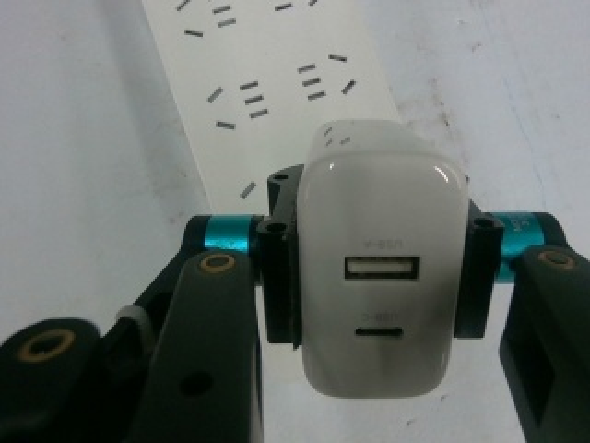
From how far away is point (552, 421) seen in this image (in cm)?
5.8

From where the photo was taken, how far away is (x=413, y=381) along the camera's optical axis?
9.1 cm

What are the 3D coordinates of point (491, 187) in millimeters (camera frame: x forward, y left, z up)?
(193, -99, 17)

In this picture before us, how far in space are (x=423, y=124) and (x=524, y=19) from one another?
3.35 inches

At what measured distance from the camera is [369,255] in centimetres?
8.1

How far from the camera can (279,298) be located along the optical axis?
89mm

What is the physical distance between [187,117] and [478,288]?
0.426ft

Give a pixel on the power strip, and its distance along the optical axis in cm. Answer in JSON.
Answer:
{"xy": [264, 83], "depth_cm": 16.8}

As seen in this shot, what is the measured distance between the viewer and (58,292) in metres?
0.187

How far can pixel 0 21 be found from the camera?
7.96 inches

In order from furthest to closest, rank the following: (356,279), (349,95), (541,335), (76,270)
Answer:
(76,270), (349,95), (356,279), (541,335)

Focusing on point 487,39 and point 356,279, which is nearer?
point 356,279

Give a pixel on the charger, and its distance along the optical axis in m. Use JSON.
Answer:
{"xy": [382, 268], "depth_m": 0.082}

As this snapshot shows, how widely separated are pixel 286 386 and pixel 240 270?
0.407ft

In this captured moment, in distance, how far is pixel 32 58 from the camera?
20.0cm

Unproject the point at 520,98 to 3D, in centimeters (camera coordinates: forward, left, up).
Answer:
(19.9, -11.8, 6.4)

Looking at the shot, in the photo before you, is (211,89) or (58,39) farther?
(58,39)

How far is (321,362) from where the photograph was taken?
3.63 inches
